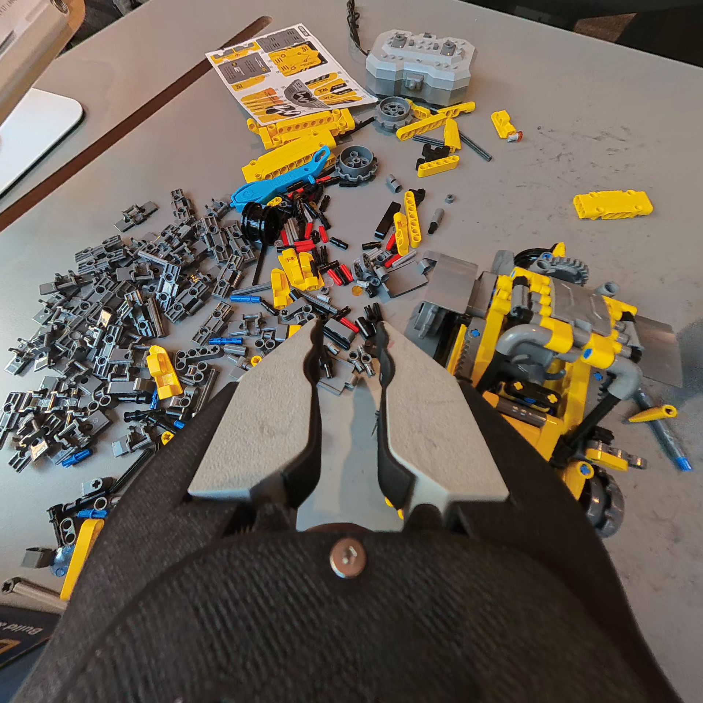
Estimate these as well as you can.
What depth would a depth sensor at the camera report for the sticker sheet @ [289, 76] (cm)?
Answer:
about 33.3 cm
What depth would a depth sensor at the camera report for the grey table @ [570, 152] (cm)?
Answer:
about 28.4 cm
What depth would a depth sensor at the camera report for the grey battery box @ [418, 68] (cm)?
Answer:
about 28.3 cm
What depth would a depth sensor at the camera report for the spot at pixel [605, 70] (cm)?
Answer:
about 32.5 cm
